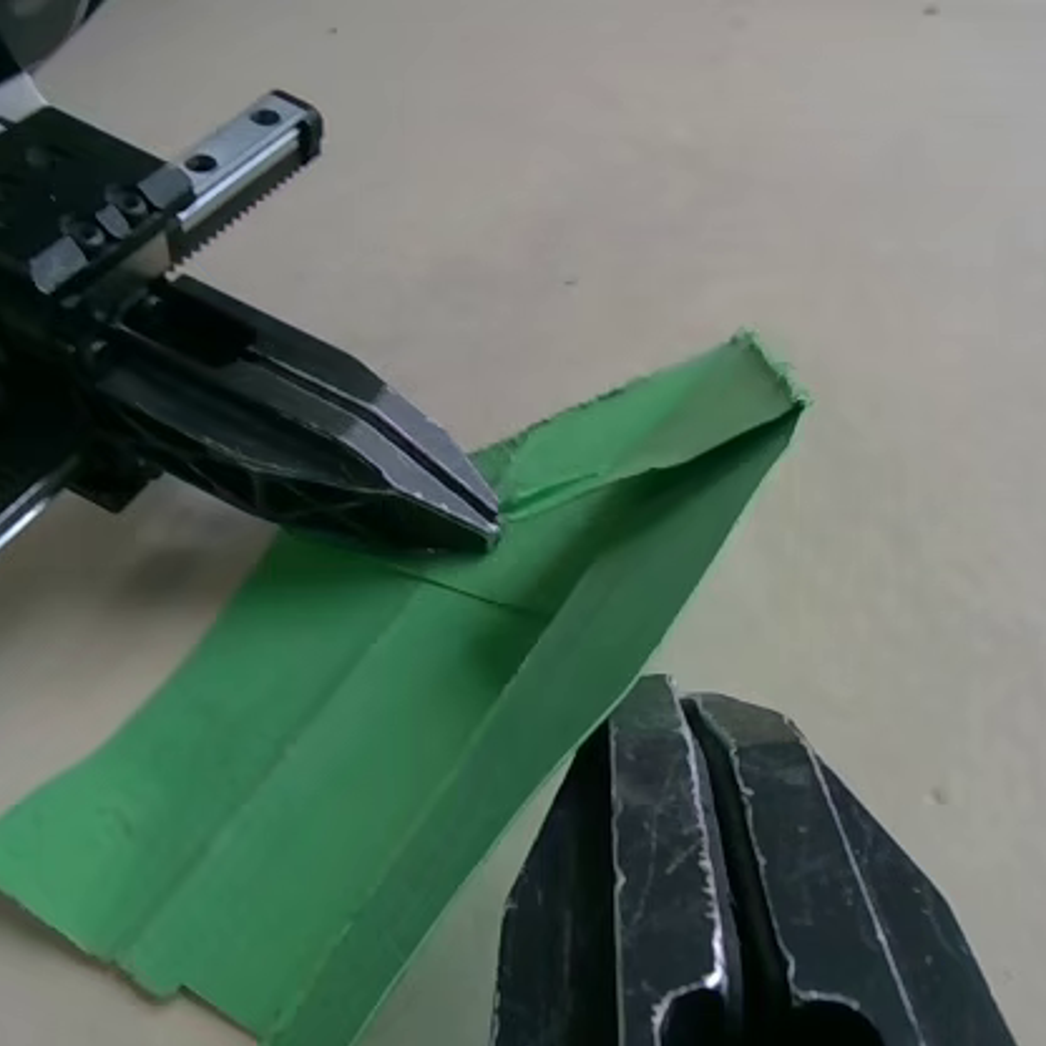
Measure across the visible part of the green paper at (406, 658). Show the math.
True span ≈ 13.3 cm
Edge pixels: (136, 981), (641, 380)
Span in the image = √((641 − 136)² + (981 − 380)²) = 785 px
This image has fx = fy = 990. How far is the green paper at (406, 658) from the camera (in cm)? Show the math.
Depth = focal length × true span / span in the image = 990 × 13.3 / 785 = 16.8 cm
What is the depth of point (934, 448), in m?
0.16
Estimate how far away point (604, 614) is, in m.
0.15
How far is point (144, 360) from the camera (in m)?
0.17
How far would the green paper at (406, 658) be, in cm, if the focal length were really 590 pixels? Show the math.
Depth = focal length × true span / span in the image = 590 × 13.3 / 785 = 10.0 cm
